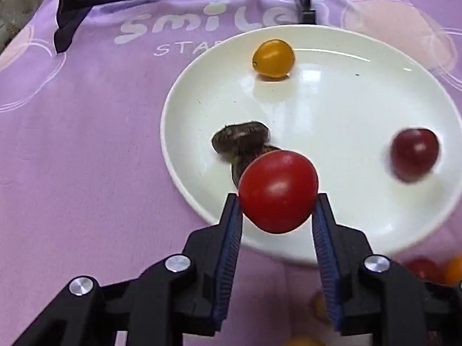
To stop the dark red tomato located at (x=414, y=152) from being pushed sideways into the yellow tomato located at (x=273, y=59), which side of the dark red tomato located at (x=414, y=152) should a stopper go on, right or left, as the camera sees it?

left

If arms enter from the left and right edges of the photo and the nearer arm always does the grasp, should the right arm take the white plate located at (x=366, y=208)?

yes

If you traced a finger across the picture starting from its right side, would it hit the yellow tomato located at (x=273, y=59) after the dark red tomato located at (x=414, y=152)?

yes

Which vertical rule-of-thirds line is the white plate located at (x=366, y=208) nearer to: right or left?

right

